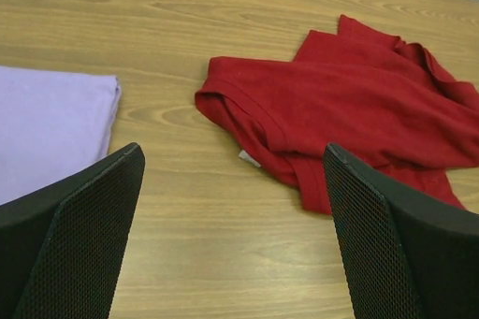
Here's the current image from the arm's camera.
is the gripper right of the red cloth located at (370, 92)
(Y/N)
N
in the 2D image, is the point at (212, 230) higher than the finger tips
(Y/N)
N.
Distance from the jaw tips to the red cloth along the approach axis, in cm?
Looks like 21.0 cm.
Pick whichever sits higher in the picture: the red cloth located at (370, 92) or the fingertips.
In the picture, the red cloth located at (370, 92) appears higher than the fingertips.
